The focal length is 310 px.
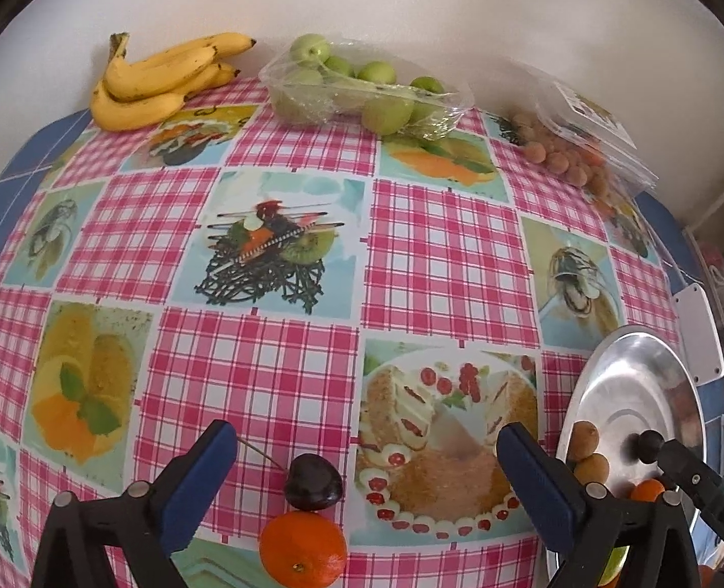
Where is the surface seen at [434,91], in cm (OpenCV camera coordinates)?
(7.4, -21.7, 27.5)

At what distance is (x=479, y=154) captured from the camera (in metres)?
0.285

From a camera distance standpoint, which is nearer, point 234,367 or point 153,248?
point 234,367

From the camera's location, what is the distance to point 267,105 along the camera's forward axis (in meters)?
0.290

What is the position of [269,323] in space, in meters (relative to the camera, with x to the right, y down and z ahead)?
(-0.053, 0.016, 0.175)

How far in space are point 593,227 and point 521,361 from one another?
0.643ft

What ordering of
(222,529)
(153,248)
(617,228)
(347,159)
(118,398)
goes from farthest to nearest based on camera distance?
1. (617,228)
2. (347,159)
3. (153,248)
4. (118,398)
5. (222,529)

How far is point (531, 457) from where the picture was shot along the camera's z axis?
77mm

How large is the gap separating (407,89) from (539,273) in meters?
0.188

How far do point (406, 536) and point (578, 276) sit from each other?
24.1 centimetres

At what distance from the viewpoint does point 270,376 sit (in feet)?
0.528

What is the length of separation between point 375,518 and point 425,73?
1.352 feet

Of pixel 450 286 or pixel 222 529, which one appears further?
pixel 450 286

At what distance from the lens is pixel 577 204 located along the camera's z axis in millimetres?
273

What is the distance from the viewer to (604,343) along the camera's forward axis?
0.159m

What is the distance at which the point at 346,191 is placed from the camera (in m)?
0.228

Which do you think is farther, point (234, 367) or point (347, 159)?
point (347, 159)

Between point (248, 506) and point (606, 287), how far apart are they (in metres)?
0.327

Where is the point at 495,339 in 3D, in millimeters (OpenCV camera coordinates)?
(86, 28, 187)

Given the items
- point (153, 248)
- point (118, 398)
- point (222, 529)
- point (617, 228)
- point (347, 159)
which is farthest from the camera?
point (617, 228)

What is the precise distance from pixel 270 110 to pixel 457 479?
0.363 metres

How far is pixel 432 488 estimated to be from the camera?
0.142m

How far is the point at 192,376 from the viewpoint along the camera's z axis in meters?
0.154
